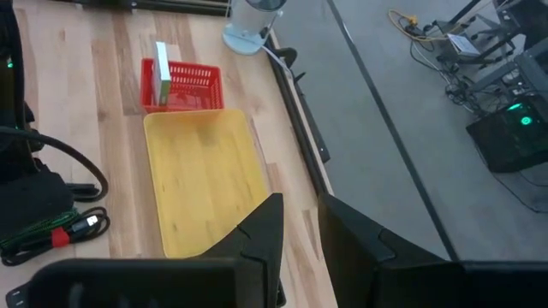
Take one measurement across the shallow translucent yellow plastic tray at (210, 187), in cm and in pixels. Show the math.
Real size ≈ 20.3 cm
Edges: (154, 187), (260, 171)
Size in pixels = √((260 - 154)² + (187 - 171)²) = 107 px
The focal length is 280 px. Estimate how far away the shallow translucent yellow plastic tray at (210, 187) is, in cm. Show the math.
Distance = focal length × real size / size in pixels = 280 × 20.3 / 107 = 53.1 cm
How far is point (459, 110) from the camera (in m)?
2.552
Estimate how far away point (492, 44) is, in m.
2.804
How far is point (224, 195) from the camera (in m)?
0.540
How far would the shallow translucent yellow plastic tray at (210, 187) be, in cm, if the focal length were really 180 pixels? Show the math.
Distance = focal length × real size / size in pixels = 180 × 20.3 / 107 = 34.1 cm
